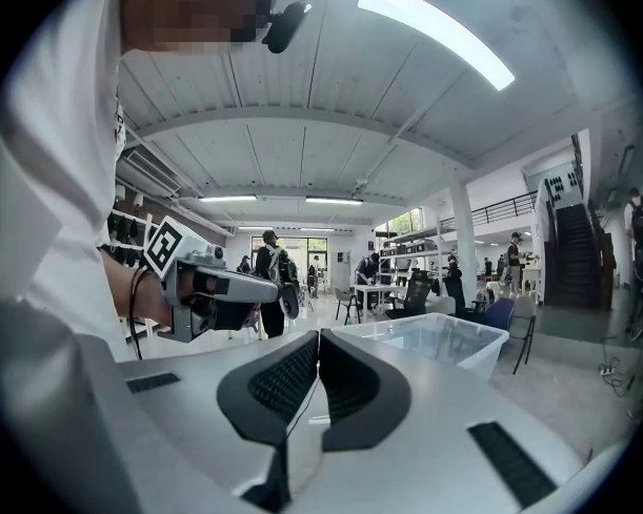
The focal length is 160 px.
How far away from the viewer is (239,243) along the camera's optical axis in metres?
4.926

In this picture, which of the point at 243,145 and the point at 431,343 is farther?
the point at 243,145

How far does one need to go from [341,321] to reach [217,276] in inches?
135.27

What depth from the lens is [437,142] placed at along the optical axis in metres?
1.592

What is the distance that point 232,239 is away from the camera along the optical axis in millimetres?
4907

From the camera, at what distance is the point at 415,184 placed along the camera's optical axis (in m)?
2.851

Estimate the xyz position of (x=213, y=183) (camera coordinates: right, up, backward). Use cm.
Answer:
(-222.7, 150.5, -273.4)

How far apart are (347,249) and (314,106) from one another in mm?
4102

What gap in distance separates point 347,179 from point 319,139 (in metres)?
1.203

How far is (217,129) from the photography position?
1449 mm

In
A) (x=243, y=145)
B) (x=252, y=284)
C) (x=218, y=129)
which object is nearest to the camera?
(x=252, y=284)

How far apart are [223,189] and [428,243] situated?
13.974 feet

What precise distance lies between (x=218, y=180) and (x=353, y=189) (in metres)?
2.786

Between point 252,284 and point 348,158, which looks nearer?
point 252,284

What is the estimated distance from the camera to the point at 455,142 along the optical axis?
1492 millimetres

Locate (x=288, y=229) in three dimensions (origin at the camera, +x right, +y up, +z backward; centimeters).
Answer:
(-101.1, 84.6, -483.4)

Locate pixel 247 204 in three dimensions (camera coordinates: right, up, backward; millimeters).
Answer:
(-1961, 1396, -3910)

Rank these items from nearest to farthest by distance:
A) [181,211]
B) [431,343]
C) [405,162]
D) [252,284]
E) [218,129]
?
[252,284] < [431,343] < [218,129] < [405,162] < [181,211]

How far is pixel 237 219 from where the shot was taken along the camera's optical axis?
4.544 m

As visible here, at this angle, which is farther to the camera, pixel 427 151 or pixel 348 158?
pixel 348 158

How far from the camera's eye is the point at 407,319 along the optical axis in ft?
2.389

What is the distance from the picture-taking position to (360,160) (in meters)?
2.280

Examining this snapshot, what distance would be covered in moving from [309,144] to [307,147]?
0.261 feet
